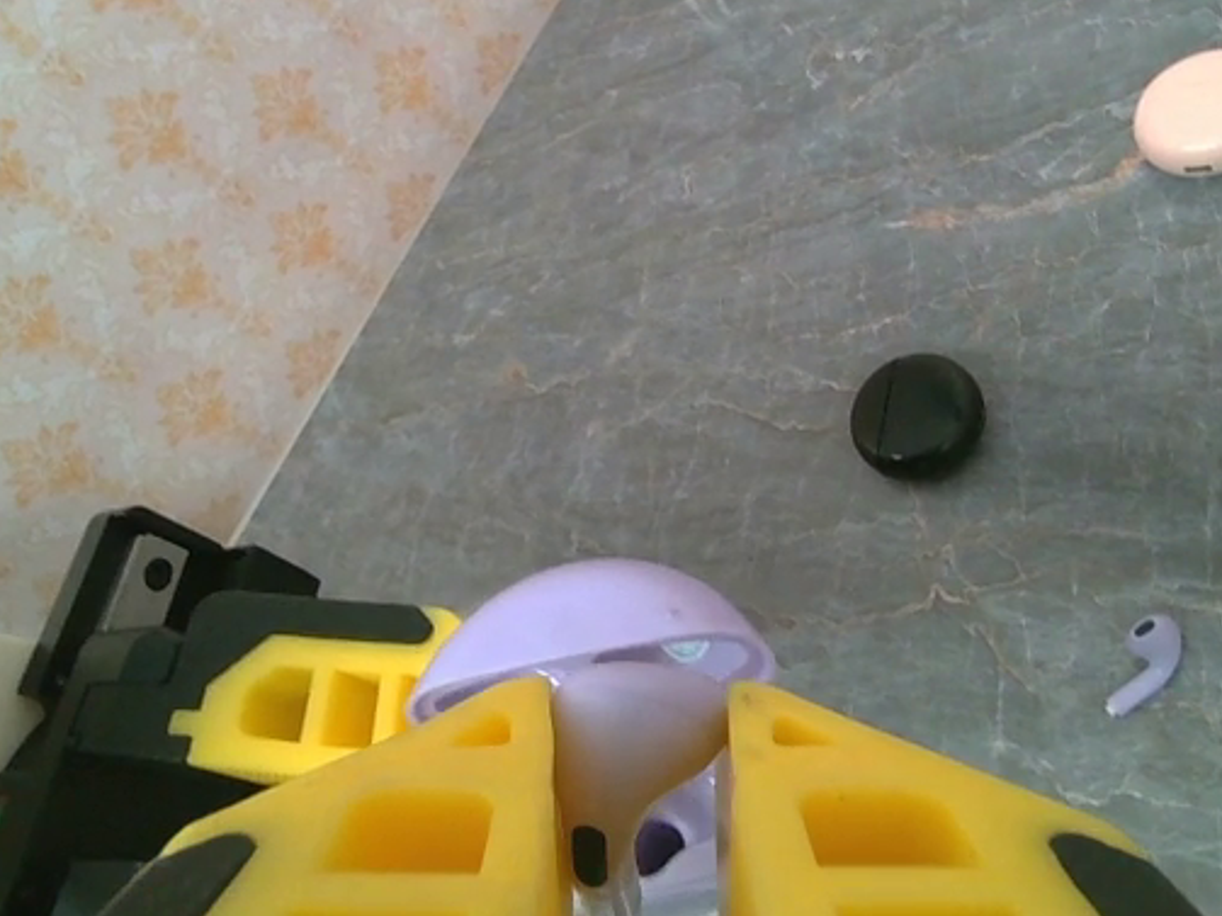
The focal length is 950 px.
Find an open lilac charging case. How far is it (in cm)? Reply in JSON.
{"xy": [591, 625], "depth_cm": 11.6}
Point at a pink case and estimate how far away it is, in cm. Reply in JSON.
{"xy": [1213, 110], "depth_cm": 33.2}
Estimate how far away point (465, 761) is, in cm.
7.4
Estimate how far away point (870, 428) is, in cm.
35.2
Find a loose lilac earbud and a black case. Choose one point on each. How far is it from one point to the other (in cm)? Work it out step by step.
Loose lilac earbud: pixel (1157, 659), depth ≈ 27.3 cm
Black case: pixel (917, 416), depth ≈ 34.3 cm
Gap across the image ≈ 8.4 cm
Depth gap = 34.3 - 27.3 = 7.0 cm
Total distance = sqrt(gap across the image^2 + depth gap^2) = sqrt(8.4^2 + 7.0^2) = 10.9 cm
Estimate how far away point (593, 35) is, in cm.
65.0
